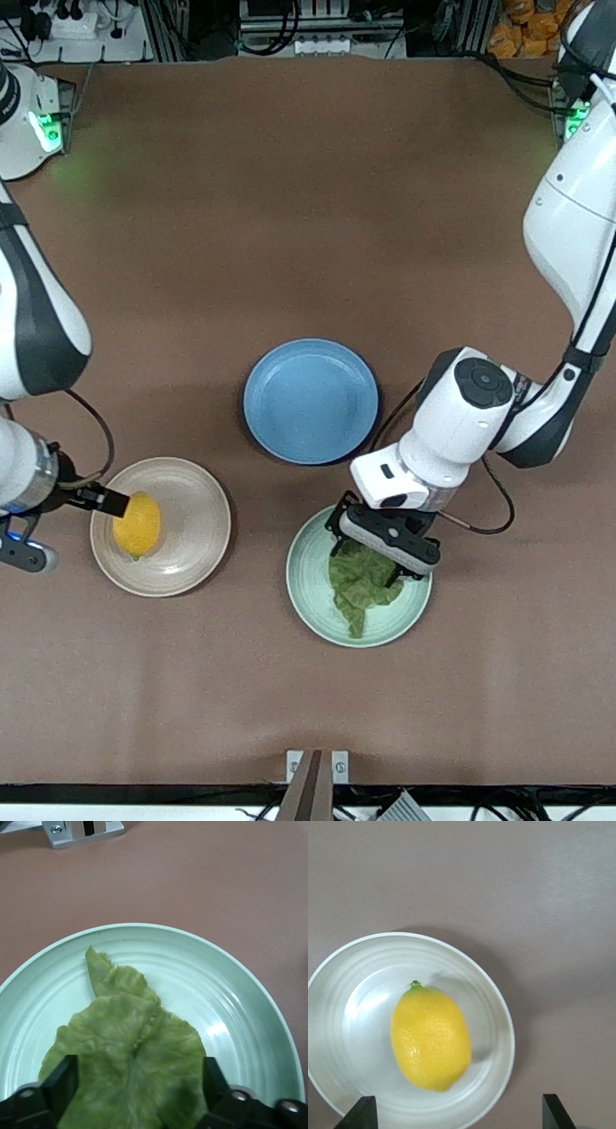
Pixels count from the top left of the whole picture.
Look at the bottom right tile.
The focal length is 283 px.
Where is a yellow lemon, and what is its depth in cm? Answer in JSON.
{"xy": [430, 1036], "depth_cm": 20.5}
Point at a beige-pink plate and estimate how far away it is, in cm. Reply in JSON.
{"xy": [324, 1038], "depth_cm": 27.2}
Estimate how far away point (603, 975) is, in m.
0.253
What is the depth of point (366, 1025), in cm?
27.3
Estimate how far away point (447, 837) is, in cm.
23.9
